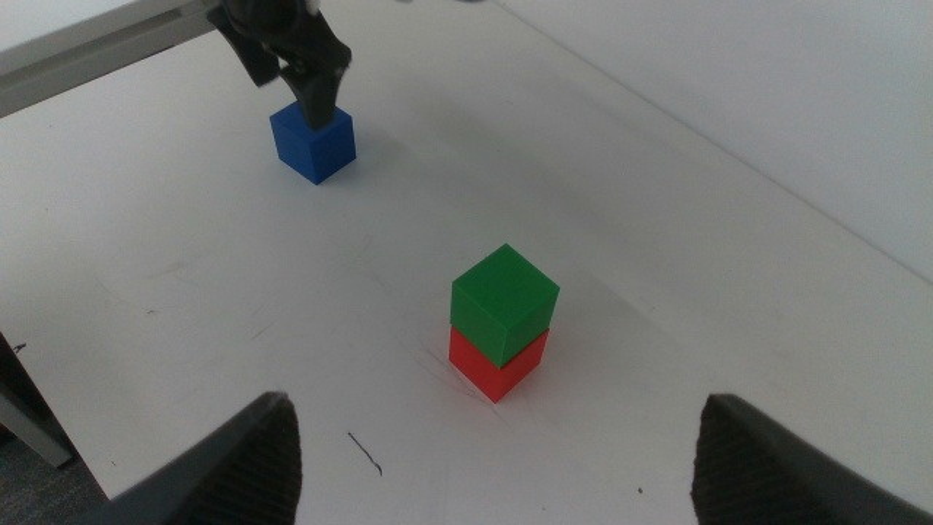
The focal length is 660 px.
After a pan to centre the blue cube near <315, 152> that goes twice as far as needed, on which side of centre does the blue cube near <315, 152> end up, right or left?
right

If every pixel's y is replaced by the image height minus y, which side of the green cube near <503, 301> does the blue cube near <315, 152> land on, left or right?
left

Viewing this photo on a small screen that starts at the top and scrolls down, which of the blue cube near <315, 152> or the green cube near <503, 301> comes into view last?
the green cube

